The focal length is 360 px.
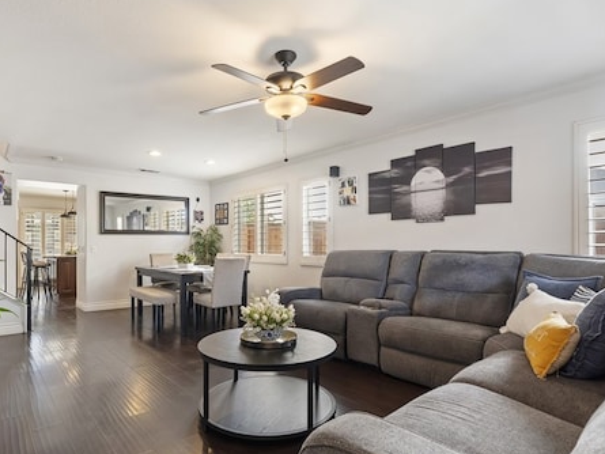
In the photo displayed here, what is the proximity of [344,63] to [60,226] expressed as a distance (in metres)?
9.97

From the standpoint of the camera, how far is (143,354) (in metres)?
3.49

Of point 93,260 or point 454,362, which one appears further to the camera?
point 93,260

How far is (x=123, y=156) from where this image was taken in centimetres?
505

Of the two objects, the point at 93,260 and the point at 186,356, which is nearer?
the point at 186,356

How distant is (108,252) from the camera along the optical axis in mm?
5884

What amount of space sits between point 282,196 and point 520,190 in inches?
126

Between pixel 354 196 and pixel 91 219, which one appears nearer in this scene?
pixel 354 196

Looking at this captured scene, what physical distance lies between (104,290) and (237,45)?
5.05 meters

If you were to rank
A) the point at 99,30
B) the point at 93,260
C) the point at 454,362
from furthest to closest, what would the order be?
the point at 93,260, the point at 454,362, the point at 99,30

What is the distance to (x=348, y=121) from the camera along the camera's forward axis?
3930mm

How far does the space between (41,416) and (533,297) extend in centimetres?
327

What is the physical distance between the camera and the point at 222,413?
223 centimetres

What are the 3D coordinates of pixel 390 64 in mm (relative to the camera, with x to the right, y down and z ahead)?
(607, -1144, 2695)

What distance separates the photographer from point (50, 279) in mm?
7947

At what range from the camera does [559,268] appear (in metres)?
2.81

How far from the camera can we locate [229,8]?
77.4 inches

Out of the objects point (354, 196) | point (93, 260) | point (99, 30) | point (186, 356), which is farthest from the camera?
point (93, 260)

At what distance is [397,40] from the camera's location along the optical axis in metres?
2.37

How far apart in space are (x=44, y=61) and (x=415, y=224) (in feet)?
12.1

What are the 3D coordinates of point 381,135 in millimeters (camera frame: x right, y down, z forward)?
(898, -1069, 4430)

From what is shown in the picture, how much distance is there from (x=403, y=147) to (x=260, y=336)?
2904 mm

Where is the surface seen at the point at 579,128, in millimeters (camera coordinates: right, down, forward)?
(2193, -780, 3172)
